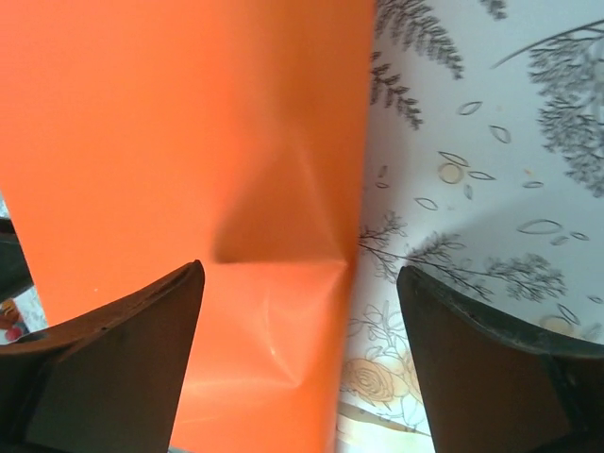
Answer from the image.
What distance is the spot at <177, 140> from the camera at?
0.152 m.
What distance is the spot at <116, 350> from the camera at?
0.082 m.
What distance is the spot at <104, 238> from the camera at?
0.188 m.
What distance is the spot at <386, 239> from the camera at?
0.150 m.
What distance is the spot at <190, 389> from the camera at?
0.201 m.
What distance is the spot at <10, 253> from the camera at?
0.215 m.
